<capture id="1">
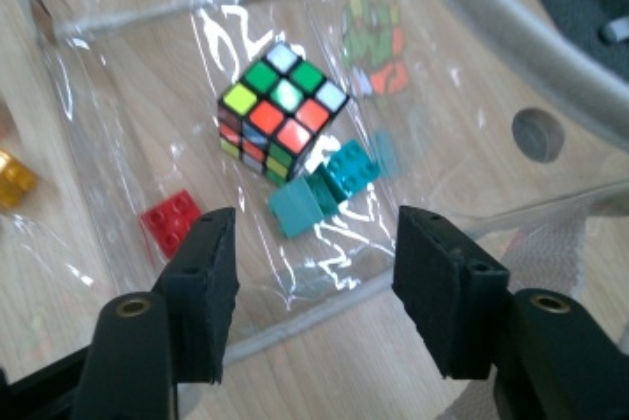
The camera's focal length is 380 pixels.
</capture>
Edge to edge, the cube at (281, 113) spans 2 inches.
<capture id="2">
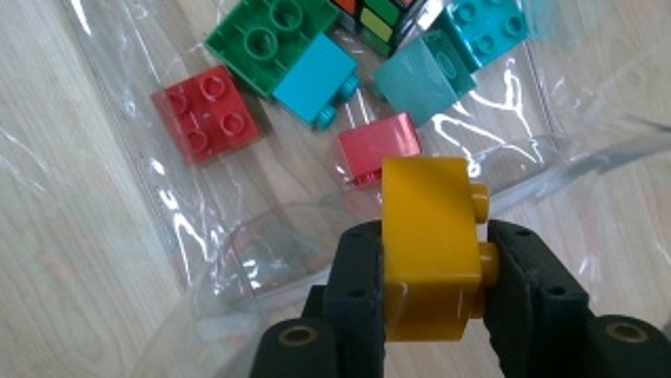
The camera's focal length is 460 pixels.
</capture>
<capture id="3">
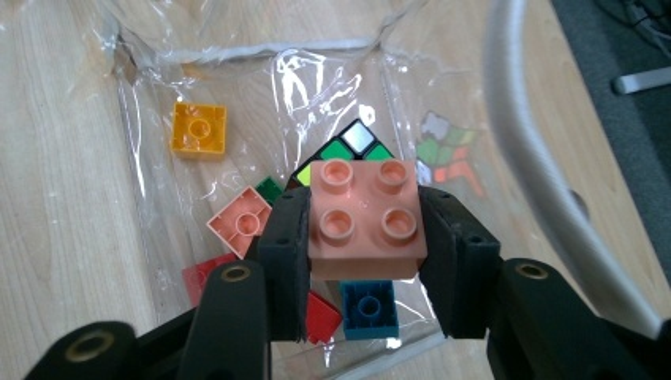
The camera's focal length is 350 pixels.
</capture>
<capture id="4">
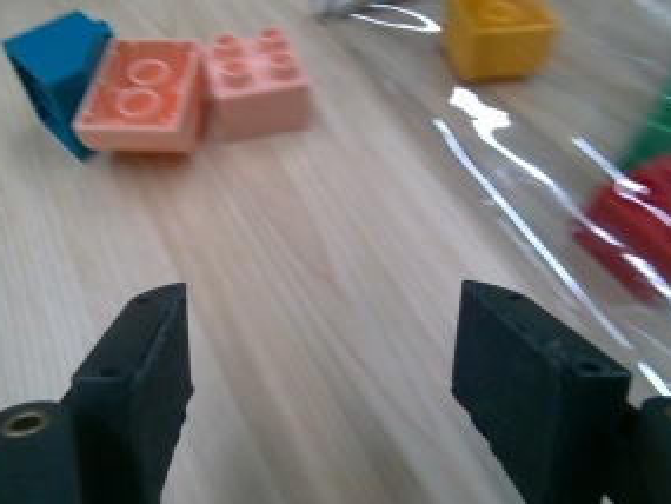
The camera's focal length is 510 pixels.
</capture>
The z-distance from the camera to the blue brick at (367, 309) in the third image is 8 inches.
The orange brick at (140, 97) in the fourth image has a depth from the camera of 7 inches.
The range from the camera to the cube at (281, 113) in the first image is 8 inches.
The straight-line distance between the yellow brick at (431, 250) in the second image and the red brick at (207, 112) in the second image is 5 inches.
